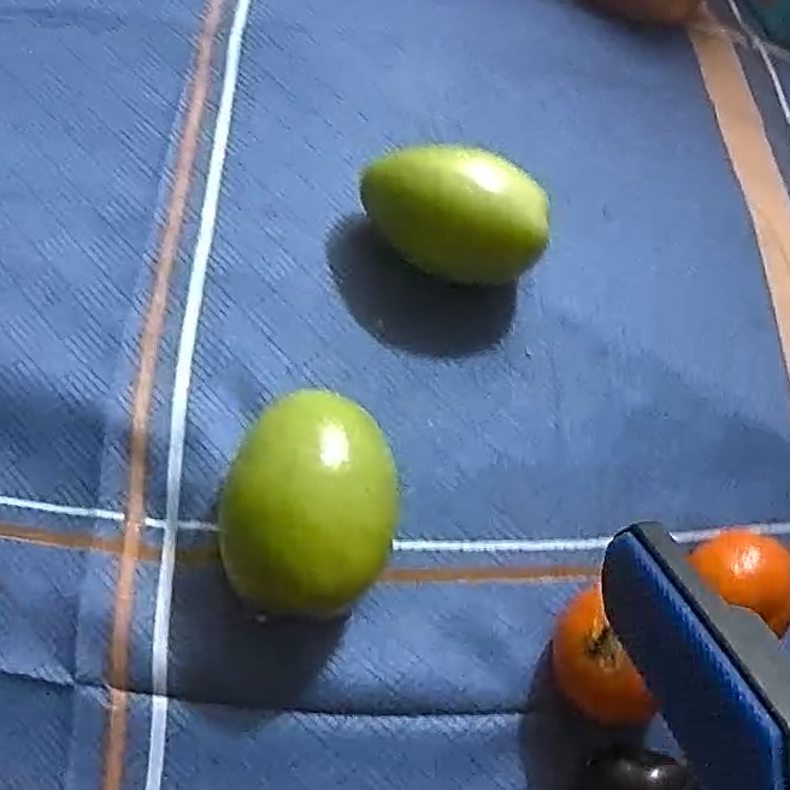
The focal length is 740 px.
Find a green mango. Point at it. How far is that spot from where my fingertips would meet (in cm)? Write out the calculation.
Where the fingertips would meet: at (287, 497), depth ≈ 13.1 cm
Green mango: at (308, 502), depth ≈ 14.3 cm
Ahead = object depth − fingertip depth = 14.3 − 13.1 = 1.2 cm
Right of the fingertips ≈ 0.4 cm
Down from the fingertips ≈ 0.4 cm
Distance = √(ahead² + right² + down²) = √(1.2² + 0.4² + 0.4²) = 1.3 cm
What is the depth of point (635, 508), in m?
0.179
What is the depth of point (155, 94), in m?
0.233
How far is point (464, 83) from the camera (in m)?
0.245
